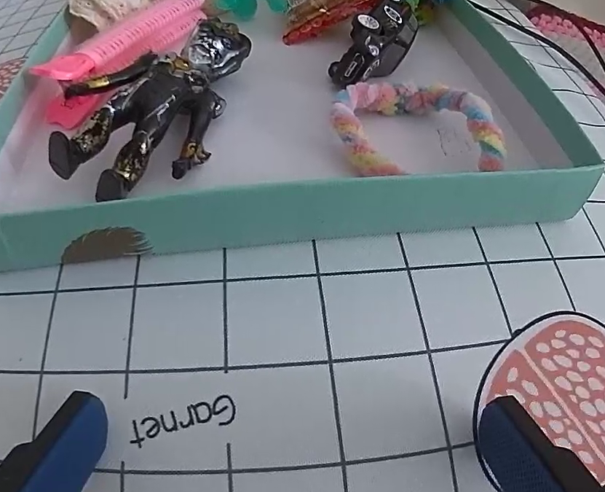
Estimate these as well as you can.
Identify whichever of the surface at column 3, row 189 and the surface at column 324, row 344 lies farther from the camera.
A: the surface at column 3, row 189
B: the surface at column 324, row 344
A
Guess how far the surface at column 298, row 308 is from the lens.
A: 0.132 m
B: 0.255 m
C: 0.493 m
D: 0.953 m
A
What's the depth of the surface at column 517, row 39 in this frame?
A: 0.256 m
B: 0.135 m
C: 0.071 m
A
How far back from the lens is the surface at column 517, row 38?
A: 0.365 m
B: 0.257 m
C: 0.181 m
D: 0.518 m
B
The surface at column 112, row 24 is how far from the camera?
A: 0.382 m
B: 0.209 m
B
How far is the surface at column 554, row 370 from me, looking through this camera?
A: 0.231 m
B: 0.444 m
C: 0.120 m
C
